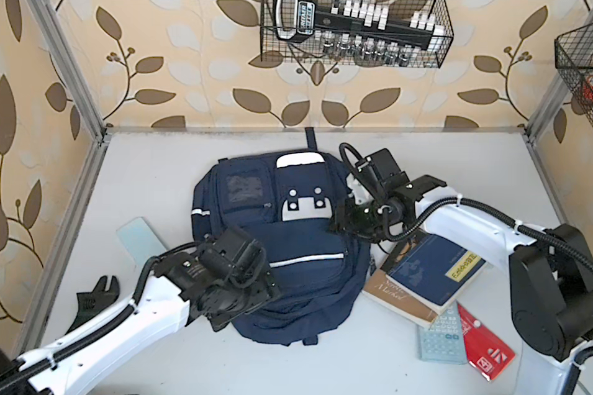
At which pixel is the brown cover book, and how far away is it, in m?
(384, 292), 0.911 m
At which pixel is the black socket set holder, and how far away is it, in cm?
(359, 32), 87.6 cm
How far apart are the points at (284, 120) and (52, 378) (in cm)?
91.1
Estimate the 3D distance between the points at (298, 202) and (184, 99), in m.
0.424
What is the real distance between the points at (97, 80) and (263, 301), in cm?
75.5
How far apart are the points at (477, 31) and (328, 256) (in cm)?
61.4
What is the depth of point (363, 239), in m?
0.861
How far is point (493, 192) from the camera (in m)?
1.109
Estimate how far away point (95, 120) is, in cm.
122.7
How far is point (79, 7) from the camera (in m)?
1.006
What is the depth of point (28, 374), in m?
0.427
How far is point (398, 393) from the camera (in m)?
0.824
